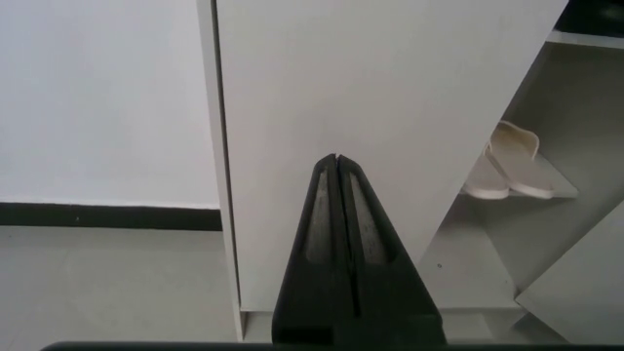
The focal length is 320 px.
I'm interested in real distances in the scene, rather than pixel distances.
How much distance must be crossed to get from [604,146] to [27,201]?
1054 millimetres

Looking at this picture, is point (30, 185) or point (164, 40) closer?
point (164, 40)

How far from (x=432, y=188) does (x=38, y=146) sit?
2.299 feet

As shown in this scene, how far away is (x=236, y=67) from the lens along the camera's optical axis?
0.234 meters

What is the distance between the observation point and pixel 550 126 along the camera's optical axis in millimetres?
532

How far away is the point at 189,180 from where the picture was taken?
67.5cm

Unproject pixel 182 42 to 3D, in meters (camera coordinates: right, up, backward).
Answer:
(-0.196, 0.213, -0.493)

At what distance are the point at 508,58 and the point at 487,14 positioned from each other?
0.146 ft

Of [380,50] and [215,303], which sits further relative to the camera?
[215,303]

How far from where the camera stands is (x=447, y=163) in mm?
320

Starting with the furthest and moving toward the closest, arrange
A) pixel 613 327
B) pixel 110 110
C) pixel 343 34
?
pixel 110 110 → pixel 613 327 → pixel 343 34

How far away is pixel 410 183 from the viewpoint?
334mm

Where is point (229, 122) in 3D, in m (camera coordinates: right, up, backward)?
(-0.066, 0.047, -0.264)

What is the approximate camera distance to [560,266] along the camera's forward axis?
19.10 inches

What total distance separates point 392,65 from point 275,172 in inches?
5.48

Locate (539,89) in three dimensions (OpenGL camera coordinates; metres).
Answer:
(0.408, 0.161, -0.560)

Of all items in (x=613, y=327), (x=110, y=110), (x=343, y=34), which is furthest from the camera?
(x=110, y=110)

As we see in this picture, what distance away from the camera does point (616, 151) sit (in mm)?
423

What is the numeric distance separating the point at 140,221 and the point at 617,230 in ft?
2.801

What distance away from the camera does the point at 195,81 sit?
533mm

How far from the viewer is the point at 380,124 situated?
281 mm

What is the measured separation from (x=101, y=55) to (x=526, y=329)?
935 millimetres
